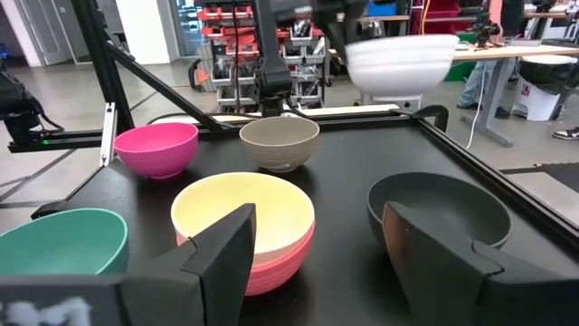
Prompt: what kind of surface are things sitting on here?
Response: they're on a dark, flat tabletop with a black frame around it.

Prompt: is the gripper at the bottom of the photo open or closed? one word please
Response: open

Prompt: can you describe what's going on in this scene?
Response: several bowls in different colours are spread out on a dark table in what looks like a workshop or lab, with some of them stacked together. a white bowl is up in the air near another robot arm. behind the table there are storage bins, work tables and part of a person.

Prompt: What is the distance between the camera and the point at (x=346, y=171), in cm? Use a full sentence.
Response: From where the picture was taken, the point at (x=346, y=171) is about 54.6 cm away.

